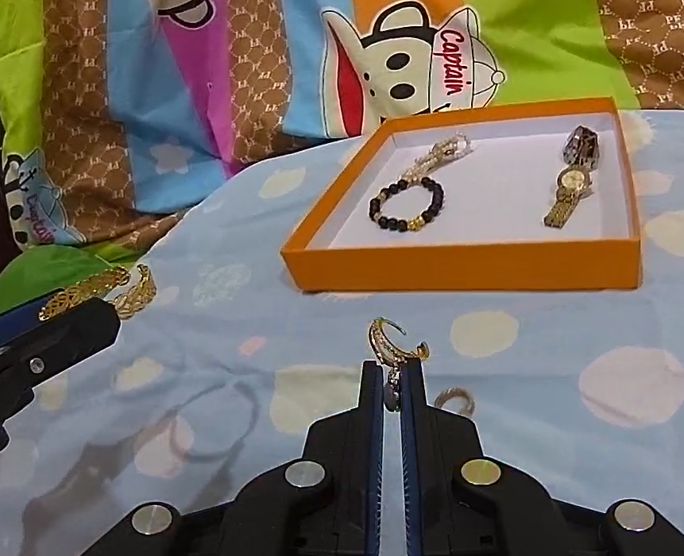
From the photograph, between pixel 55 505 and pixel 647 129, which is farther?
pixel 647 129

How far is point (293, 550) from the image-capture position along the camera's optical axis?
0.066 metres

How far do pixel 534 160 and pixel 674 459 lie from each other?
0.264 meters

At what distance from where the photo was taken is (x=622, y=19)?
407 mm

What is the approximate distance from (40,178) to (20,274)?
13.8 cm

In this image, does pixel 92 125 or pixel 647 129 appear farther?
pixel 92 125

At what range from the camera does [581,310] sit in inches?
8.73

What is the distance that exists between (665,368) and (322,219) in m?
0.240

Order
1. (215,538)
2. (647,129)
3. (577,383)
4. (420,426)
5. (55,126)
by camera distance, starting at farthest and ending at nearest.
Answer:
1. (55,126)
2. (647,129)
3. (577,383)
4. (420,426)
5. (215,538)

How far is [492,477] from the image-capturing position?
74 mm

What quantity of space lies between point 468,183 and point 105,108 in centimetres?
51.9

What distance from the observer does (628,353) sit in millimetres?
190

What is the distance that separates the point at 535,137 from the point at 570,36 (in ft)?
0.572

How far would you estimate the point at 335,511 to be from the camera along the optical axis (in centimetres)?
7.4

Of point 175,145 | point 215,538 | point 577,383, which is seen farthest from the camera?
point 175,145

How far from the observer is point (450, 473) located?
8.0cm

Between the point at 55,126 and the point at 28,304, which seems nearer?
the point at 28,304

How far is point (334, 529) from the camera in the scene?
71mm

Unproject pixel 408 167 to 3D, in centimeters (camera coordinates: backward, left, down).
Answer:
(-40.2, -5.5, -9.2)

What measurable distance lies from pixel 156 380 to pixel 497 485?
10.87 inches

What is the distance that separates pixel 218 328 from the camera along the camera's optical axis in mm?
324

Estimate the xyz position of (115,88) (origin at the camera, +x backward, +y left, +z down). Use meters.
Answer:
(-0.590, 0.317, -0.253)

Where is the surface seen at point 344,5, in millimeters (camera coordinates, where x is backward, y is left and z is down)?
(-512, 3, -316)
